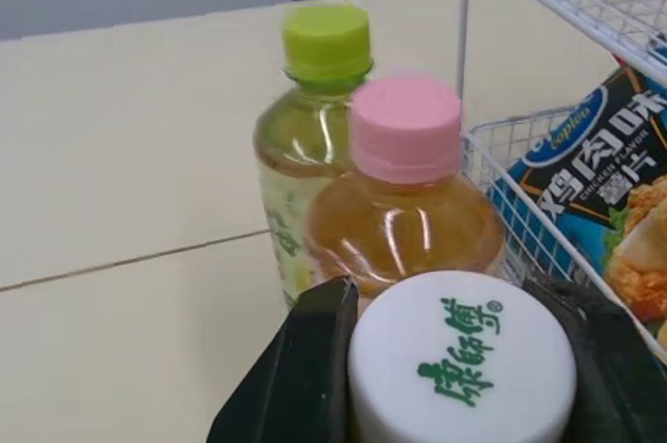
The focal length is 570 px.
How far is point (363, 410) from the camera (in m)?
0.07
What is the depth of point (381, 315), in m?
0.08
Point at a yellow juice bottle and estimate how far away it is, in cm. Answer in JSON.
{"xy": [463, 370], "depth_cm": 7.2}
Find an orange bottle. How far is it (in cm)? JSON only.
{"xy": [401, 216], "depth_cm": 14.8}
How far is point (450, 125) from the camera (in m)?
0.14
